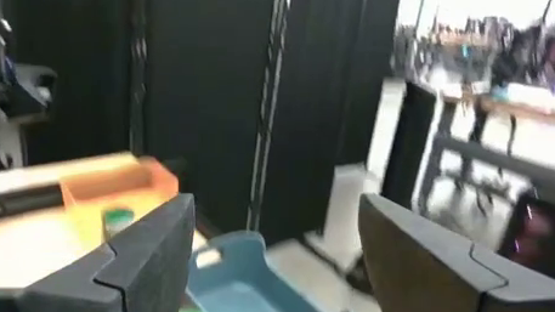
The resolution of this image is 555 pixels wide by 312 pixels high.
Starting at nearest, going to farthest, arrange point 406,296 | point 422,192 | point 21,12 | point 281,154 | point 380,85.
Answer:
point 406,296 → point 21,12 → point 281,154 → point 422,192 → point 380,85

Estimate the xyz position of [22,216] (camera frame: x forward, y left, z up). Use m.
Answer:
(0.642, 0.444, -0.106)

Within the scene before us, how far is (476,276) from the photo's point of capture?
67 mm

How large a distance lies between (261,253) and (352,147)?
269.1 centimetres

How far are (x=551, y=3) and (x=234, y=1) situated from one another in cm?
302.1

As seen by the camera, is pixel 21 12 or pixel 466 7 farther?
pixel 466 7

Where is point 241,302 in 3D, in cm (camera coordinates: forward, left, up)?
(53.8, 5.1, -20.0)

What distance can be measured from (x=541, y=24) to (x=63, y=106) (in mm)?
3340

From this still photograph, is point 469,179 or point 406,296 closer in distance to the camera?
point 406,296

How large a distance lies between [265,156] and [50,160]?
2.958 feet

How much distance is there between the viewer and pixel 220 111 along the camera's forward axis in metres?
1.576

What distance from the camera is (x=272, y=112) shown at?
173.5cm

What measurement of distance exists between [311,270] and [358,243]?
1.386 feet

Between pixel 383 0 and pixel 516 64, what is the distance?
40.12 inches

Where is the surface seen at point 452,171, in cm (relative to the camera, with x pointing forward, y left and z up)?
(301.6, -127.3, -11.3)

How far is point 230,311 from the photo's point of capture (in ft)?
1.705

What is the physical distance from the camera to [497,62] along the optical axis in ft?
9.364

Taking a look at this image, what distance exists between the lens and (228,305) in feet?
1.739

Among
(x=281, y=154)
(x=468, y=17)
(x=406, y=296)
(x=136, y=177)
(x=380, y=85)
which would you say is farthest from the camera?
(x=468, y=17)

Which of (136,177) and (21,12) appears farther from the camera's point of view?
(21,12)

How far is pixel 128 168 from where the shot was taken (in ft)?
2.502

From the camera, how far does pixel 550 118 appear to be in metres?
2.250

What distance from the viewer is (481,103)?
2.456 meters
